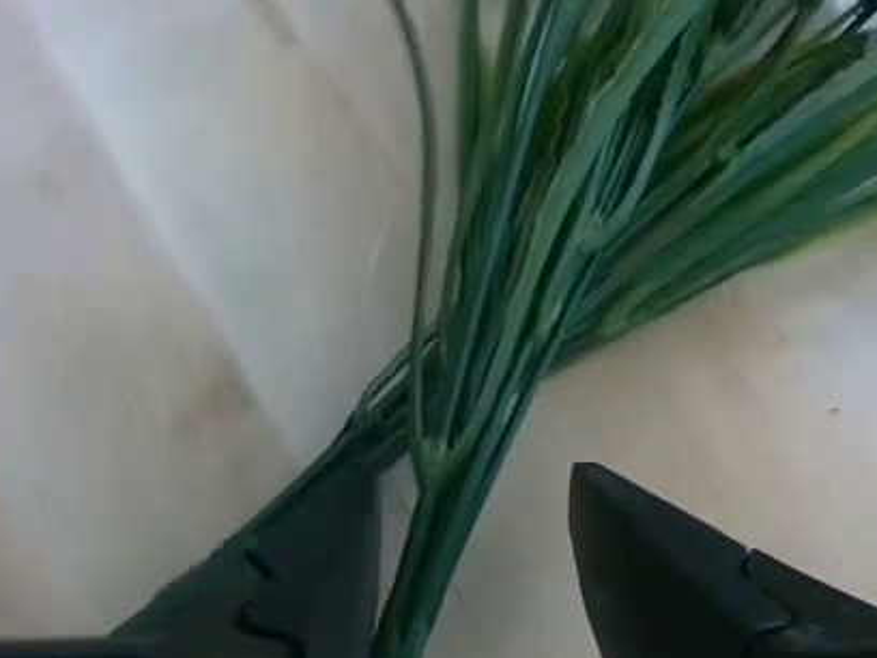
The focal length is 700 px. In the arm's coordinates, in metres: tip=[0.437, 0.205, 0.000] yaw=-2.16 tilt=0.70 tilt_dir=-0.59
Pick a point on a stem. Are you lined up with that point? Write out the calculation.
Stem: at (396, 611)
Going straight down, the gripper lands at: (490, 505)
Gap right in the image ≈ -0.016 m
Gap up in the image ≈ -0.016 m
Image right, in the arm's axes = (cos(yaw), sin(yaw)) = (cos(-2.16), sin(-2.16)) = (-0.556, -0.831)
Image up, in the arm's axes = (-sin(yaw), cos(yaw)) = (0.831, -0.556)
Move = gap right * image right + gap up * image up = -0.016 * (-0.556, -0.831) + (-0.016) * (0.831, -0.556) = (-0.004, 0.022) m
Target = tip + move = (0.437, 0.205) + (-0.004, 0.022) = (0.433, 0.227) m
Distance to move = sqrt((-0.004)^2 + 0.022^2) = 0.022 m
Lined up (within 0.02 m)? 0.022 >= 0.02, so no
